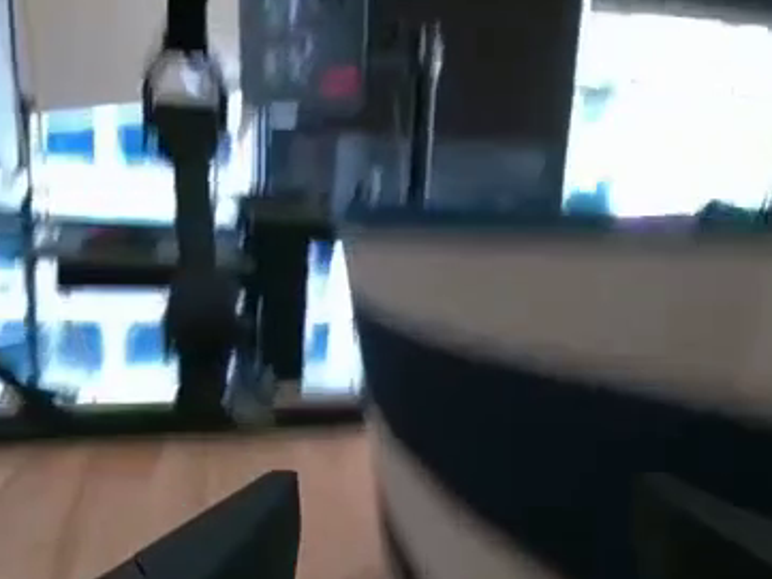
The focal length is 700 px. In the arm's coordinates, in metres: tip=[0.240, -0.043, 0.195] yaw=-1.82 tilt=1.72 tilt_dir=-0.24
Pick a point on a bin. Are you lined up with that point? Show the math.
Bin: pixel (606, 421)
Where the gripper would land if lowered straight down: below the picture
Offset right in the picture ~ 0.038 m
Offset up in the picture ~ 0.053 m
Picture right, in the arm's axes = (cos(yaw), sin(yaw)) = (cos(-1.82), sin(-1.82)) = (-0.247, -0.969)
Picture up, in the arm's axes = (-sin(yaw), cos(yaw)) = (0.969, -0.247)
Move = offset right * picture right + offset up * picture up = 0.038 * (-0.247, -0.969) + 0.053 * (0.969, -0.247) = (0.042, -0.050) m
Goal = tip + move = (0.240, -0.043) + (0.042, -0.050) = (0.282, -0.093) m
Length of the move = sqrt(0.042**2 + (-0.050)**2) = 0.065 m
Lined up (within 0.02 m)? 0.065 >= 0.02, so no
